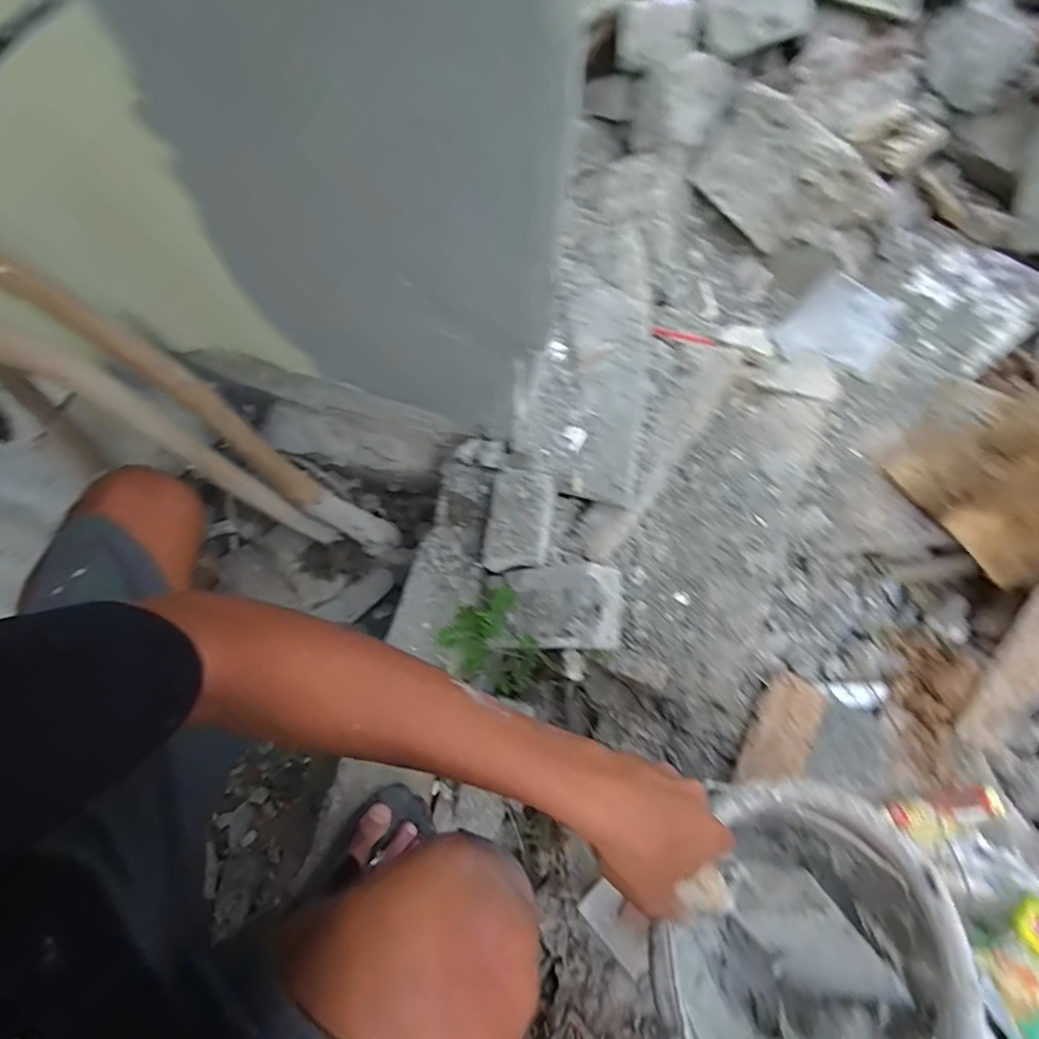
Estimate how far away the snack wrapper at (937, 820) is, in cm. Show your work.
Edge pixels: (898, 830), (1001, 798)
Physical size ≈ 11.5 cm
Size in pixels = sqrt((1001 - 898)^2 + (830 - 798)^2) = 108 px
Focal length ≈ 560 px
Distance from the camera = focal length * physical size / size in pixels = 560 * 11.5 / 108 = 59.6 cm
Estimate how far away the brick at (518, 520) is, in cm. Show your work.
Edge pixels: (522, 467), (504, 572)
Physical size ≈ 13.9 cm
Size in pixels = sqrt((522 - 504)^2 + (572 - 467)^2) = 107 px
Distance from the camera = focal length * physical size / size in pixels = 560 * 13.9 / 107 = 72.7 cm
